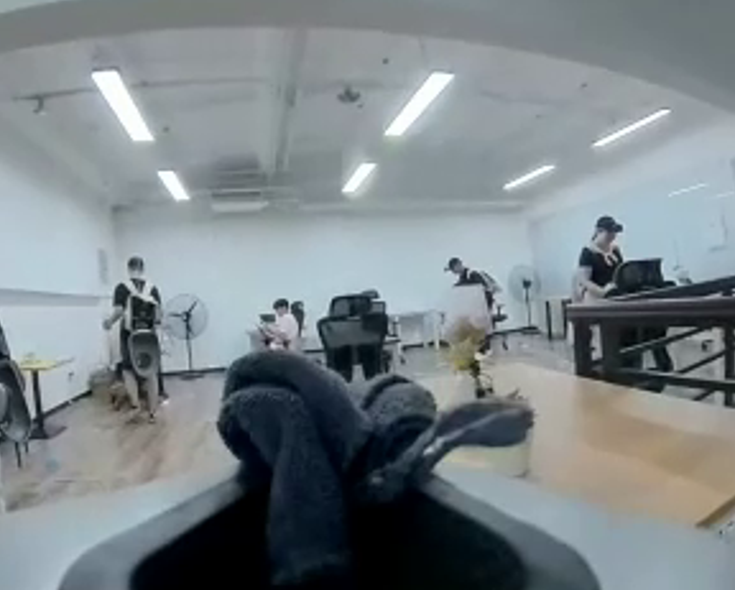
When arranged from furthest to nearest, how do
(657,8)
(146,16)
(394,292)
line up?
1. (394,292)
2. (657,8)
3. (146,16)

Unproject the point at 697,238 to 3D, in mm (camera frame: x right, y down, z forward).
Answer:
(4316, -653, 4176)

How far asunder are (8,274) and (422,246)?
18.510 feet

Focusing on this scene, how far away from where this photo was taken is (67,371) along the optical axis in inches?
162.16

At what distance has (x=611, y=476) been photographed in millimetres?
626

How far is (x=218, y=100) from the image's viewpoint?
3582 millimetres

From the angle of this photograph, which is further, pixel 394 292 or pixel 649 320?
pixel 394 292

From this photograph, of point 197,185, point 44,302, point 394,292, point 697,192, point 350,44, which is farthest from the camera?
point 394,292

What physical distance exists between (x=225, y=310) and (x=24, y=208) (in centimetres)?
318.0

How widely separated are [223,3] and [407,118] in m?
2.725

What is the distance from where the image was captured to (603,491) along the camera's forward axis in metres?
0.586

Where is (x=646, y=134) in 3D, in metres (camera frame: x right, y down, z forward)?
(4.095, -2.250, 4.680)

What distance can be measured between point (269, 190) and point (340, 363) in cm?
374.2

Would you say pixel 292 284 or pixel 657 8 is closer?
pixel 657 8

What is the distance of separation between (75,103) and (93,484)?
136.26 inches

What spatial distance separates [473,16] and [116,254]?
607.5 cm

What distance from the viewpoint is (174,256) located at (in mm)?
5565

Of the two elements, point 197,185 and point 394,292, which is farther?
point 394,292

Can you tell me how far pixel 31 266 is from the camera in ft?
11.095

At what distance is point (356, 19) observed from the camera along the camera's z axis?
121.3cm

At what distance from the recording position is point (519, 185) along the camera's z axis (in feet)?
20.149

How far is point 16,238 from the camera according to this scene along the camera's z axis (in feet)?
10.149

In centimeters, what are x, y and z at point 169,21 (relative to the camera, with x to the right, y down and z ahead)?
(-67.7, -94.1, 104.5)
